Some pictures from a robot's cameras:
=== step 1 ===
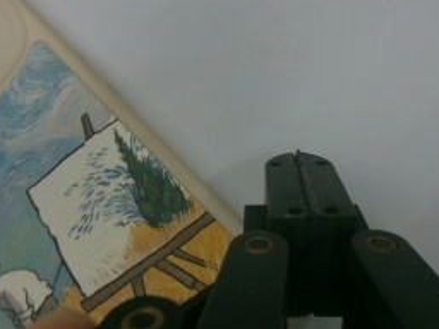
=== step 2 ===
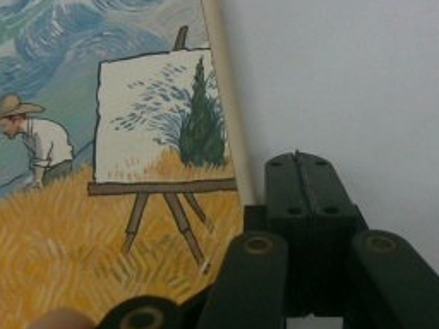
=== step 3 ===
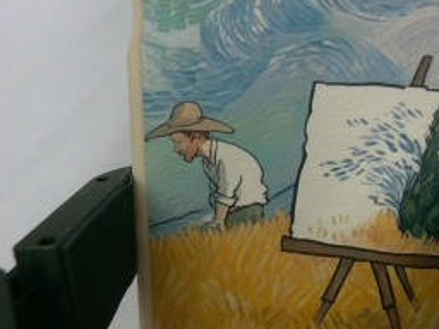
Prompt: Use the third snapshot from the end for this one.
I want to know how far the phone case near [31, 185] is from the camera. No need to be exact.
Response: 13 cm

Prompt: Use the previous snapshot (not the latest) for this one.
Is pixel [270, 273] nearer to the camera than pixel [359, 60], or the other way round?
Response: pixel [270, 273]

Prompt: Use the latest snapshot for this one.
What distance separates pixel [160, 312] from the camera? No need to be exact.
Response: 8 cm

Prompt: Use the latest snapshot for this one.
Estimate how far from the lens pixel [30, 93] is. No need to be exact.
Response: 22 cm

